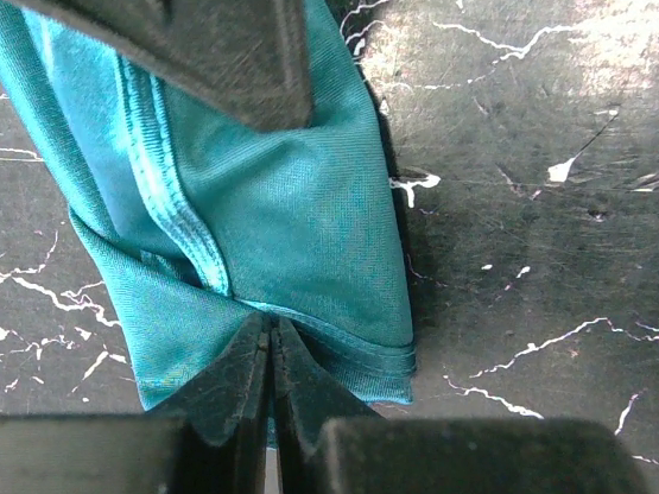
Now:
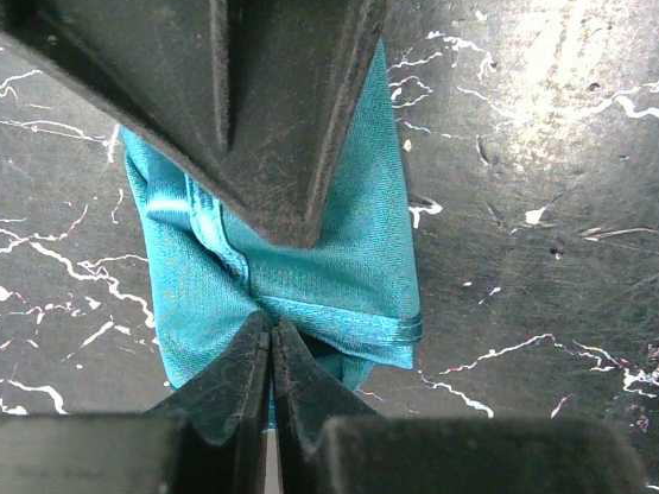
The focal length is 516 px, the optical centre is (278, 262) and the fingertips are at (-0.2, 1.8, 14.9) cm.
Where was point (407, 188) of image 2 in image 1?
[391, 161]
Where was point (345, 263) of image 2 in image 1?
[323, 269]
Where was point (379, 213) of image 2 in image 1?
[356, 202]
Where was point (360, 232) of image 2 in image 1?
[337, 227]
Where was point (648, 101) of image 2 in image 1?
out of view
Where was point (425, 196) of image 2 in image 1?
[416, 167]
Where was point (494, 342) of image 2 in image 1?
[532, 334]
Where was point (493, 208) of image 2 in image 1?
[504, 169]
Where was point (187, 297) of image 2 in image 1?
[158, 327]
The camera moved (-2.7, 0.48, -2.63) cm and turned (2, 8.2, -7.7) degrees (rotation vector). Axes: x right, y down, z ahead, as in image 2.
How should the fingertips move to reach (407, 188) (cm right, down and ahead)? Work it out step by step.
Same point in image 1: (391, 161)
Lens distortion: small
Corrected for the turn = (391, 161) rotated by (-2, -8.2, 7.7) degrees = (326, 192)
Parallax in x = 326 - 407 = -81 px
Pixels from centre = 326 - 278 = 48 px
Depth = (focal length × move right - pixels from centre × move ahead) / parallax = (516 × (-2.7) - 48 × (-2.63)) / (-81) = (-1393.2 - (-126.24)) / (-81) = -1266.96 / (-81) = 15.6 cm
Right of the camera = (x - centre x) × depth / focal length = (407 - 278) × 15.6 / 516 = 3.9 cm
Down from the camera = (y - centre y) × depth / focal length = (188 - 262) × 15.6 / 516 = -2.2 cm
From the fingertips = (right, down, depth) - fingertips = (3.9, -2.2, 15.6) - (-0.2, 1.8, 14.9) = (4.1, -4.0, 0.7) cm
If I closed now, would that point be between the fingertips? no
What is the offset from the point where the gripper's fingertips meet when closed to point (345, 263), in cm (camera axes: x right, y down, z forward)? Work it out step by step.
Same point in image 1: (323, 269)
Lens distortion: small
Corrected for the turn = (323, 269) rotated by (-2, -8.2, 7.7) degrees = (247, 288)
Parallax in x = 247 - 345 = -98 px
Pixels from centre = 247 - 278 = -31 px
Depth = (focal length × move right - pixels from centre × move ahead) / parallax = (516 × (-2.7) - (-31) × (-2.63)) / (-98) = (-1393.2 - 81.53) / (-98) = -1474.73 / (-98) = 15.0 cm
Right of the camera = (x - centre x) × depth / focal length = (345 - 278) × 15.0 / 516 = 1.9 cm
Down from the camera = (y - centre y) × depth / focal length = (263 - 262) × 15.0 / 516 = 0.0 cm
From the fingertips = (right, down, depth) - fingertips = (1.9, 0.0, 15.0) - (-0.2, 1.8, 14.9) = (2.1, -1.8, 0.1) cm
If I closed now, would that point be between the fingertips? maybe
